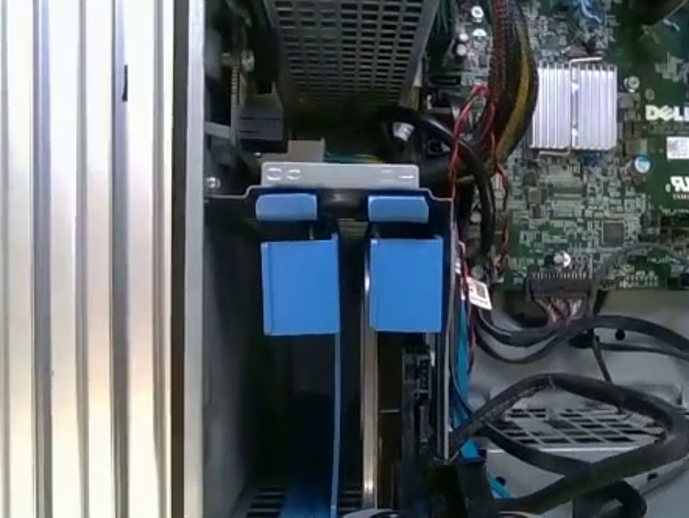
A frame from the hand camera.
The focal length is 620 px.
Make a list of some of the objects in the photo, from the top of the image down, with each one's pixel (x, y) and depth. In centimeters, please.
- silver heatsink: [577, 108], 31.0 cm
- black cable: [429, 125], 23.7 cm
- black cable: [437, 173], 24.8 cm
- black cable: [485, 345], 32.1 cm

